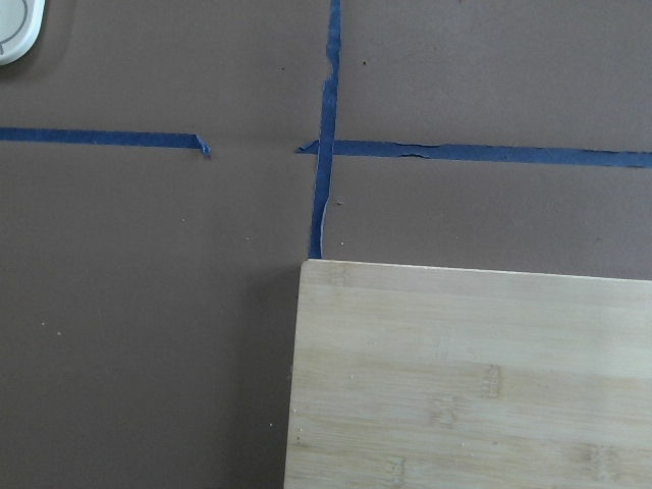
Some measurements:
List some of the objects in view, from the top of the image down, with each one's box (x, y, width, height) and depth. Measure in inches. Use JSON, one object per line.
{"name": "white plastic object", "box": [0, 0, 45, 65], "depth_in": 13.7}
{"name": "blue tape", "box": [309, 0, 32, 259], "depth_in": 12.4}
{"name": "blue tape", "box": [0, 127, 212, 29], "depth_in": 12.9}
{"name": "blue tape", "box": [297, 141, 355, 27], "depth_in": 12.3}
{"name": "bamboo cutting board", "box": [285, 261, 367, 228], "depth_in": 10.9}

